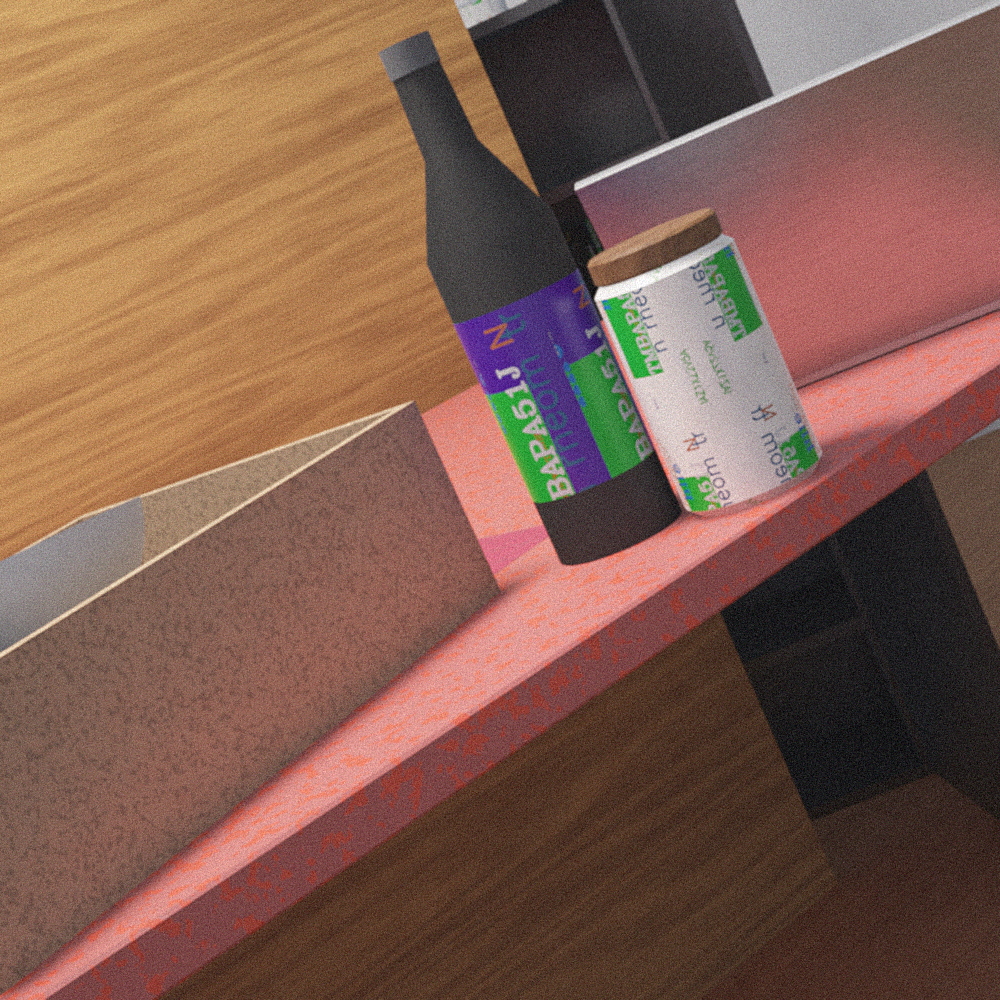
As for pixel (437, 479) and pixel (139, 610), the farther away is pixel (437, 479).
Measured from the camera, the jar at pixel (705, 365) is 1.01 metres away.
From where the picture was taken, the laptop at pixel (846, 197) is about 1.20 metres away.
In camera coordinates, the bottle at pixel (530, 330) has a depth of 1.04 metres.
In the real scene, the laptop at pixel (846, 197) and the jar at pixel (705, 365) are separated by 0.25 metres, point to point.
